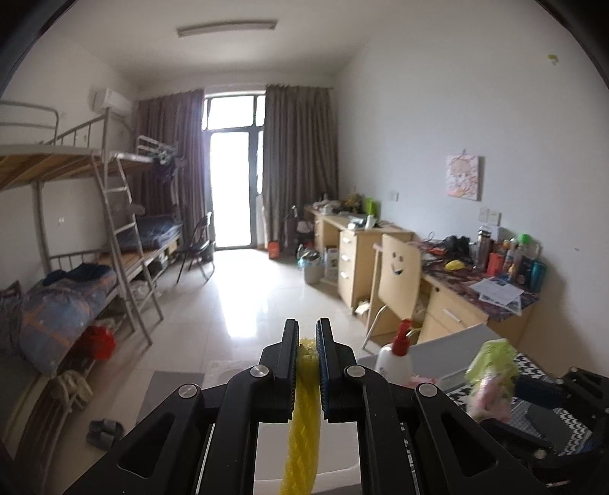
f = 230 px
Measure how far the spot at pixel (463, 163) and the spot at pixel (228, 130) are from each other.
(A) 6.74 metres
(B) 3.34 metres
(C) 1.65 metres
B
depth of the spot at pixel (206, 242)
(A) 0.79 metres
(B) 2.88 metres
(C) 1.22 metres
(D) 1.87 metres
B
Between the spot at pixel (289, 246) and the spot at pixel (463, 163), which is nearer the lens?
(A) the spot at pixel (289, 246)
(B) the spot at pixel (463, 163)
B
